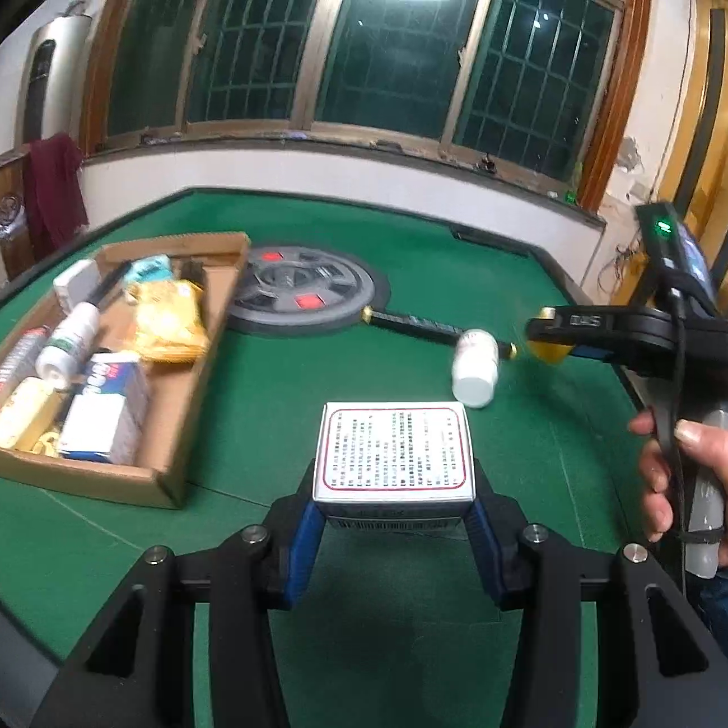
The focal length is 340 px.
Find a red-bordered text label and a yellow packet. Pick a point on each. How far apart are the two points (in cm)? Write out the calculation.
Red-bordered text label: pixel (393, 448), depth ≈ 10.2 cm
Yellow packet: pixel (169, 322), depth ≈ 20.0 cm
Offset across the image ≈ 16.7 cm
Depth offset = 20.0 - 10.2 = 9.8 cm
Total distance = sqrt(offset across the image^2 + depth offset^2) = sqrt(16.7^2 + 9.8^2) = 19.4 cm
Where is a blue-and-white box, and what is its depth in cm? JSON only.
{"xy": [107, 415], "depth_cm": 13.3}
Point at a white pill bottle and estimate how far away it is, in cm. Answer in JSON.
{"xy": [474, 367], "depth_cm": 24.6}
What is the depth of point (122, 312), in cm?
24.6
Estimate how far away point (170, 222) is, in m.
0.465
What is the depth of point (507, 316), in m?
0.398
